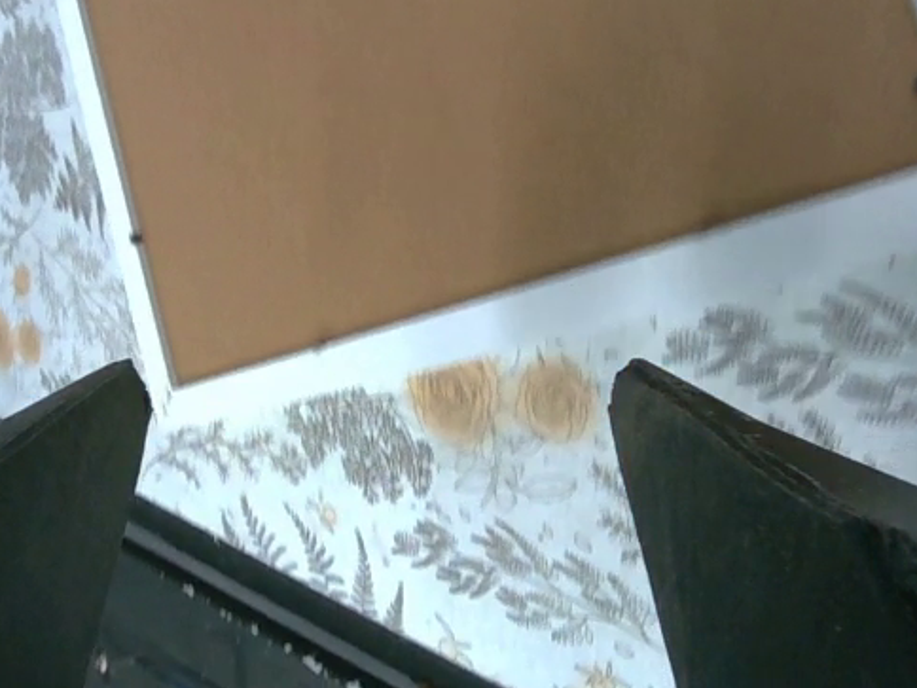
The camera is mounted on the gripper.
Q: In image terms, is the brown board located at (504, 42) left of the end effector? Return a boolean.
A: false
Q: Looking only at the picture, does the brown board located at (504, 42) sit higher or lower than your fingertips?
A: higher
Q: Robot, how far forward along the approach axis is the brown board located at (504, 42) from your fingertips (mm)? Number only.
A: 139
